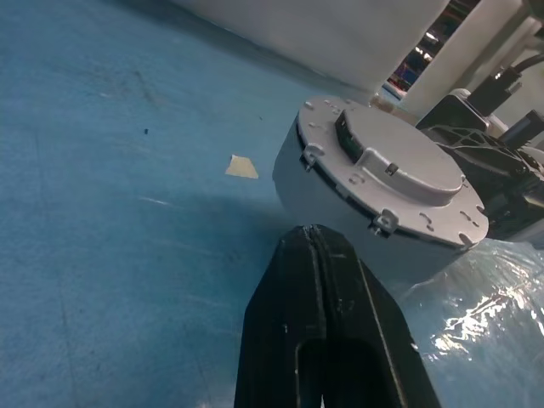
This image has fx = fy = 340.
the grey disc @ column 399, row 156 range from camera: 4.8 inches
the spot at column 240, row 152 vs the spot at column 201, row 314 depth delta: 5.0 inches
range to the small tan scrap @ column 242, row 167: 9.5 inches
